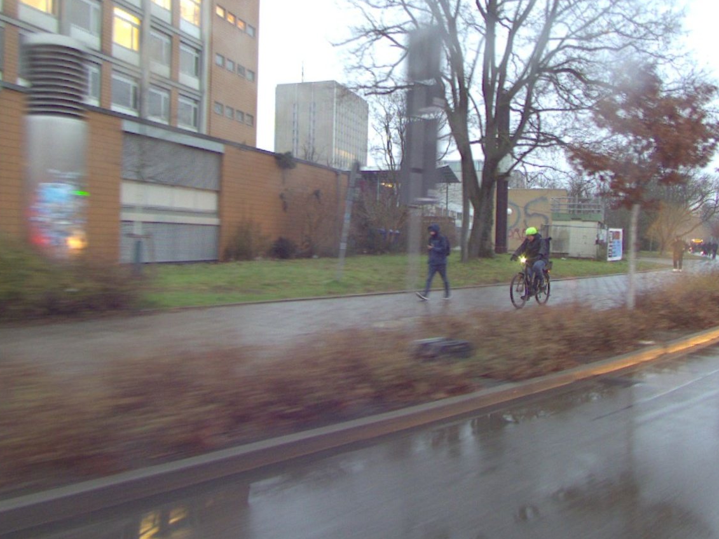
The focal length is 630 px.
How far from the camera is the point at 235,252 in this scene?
85.1 feet

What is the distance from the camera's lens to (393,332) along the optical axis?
684cm

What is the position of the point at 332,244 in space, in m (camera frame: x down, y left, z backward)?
(-1.19, 1.38, -30.90)

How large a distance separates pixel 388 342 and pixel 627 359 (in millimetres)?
3329

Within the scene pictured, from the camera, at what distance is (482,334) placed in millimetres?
8025

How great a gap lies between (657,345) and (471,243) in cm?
1545

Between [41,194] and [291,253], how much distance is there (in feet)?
64.9

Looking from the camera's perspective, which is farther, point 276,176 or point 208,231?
point 276,176

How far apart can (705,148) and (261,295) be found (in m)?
8.33

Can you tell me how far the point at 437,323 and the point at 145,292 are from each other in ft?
20.7

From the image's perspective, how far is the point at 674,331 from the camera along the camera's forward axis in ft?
35.6

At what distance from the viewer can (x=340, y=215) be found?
31053mm

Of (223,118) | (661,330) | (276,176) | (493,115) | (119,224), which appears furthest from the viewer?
(223,118)

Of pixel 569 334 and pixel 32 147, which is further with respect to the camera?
pixel 32 147

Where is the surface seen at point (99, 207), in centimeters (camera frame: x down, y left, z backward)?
(-189, 823, -1941)

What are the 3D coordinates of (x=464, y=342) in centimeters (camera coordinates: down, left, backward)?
(77, -114, -704)

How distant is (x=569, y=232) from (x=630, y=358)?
2970 centimetres

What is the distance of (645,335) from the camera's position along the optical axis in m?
10.2

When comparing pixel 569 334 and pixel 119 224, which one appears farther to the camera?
pixel 119 224

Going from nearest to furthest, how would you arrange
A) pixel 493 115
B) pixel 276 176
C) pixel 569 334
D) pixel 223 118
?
pixel 569 334 → pixel 493 115 → pixel 276 176 → pixel 223 118

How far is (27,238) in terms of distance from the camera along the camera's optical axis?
9.54m

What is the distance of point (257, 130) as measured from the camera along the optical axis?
5349cm

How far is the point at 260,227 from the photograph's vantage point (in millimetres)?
28410
